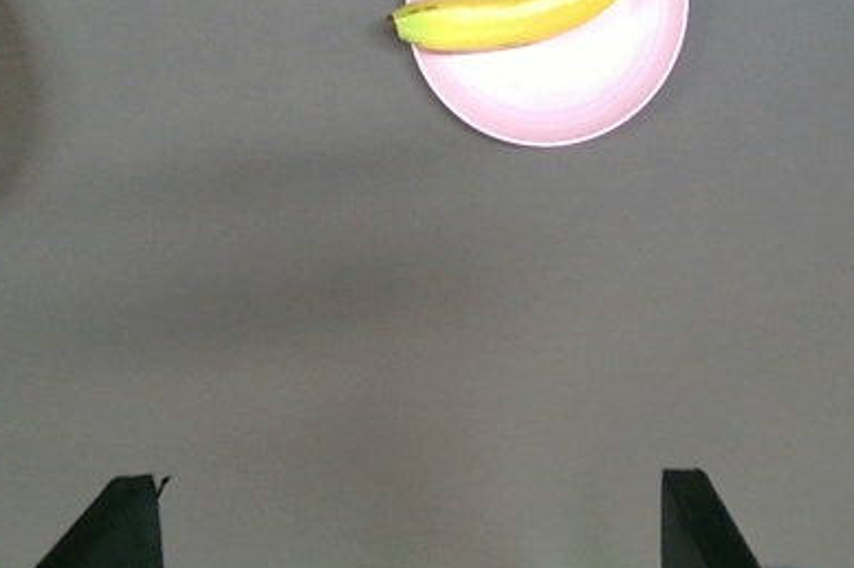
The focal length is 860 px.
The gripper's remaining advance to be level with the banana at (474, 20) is 42 centimeters.
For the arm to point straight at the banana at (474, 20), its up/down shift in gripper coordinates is 12 centimeters up.
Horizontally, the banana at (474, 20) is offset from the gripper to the right.
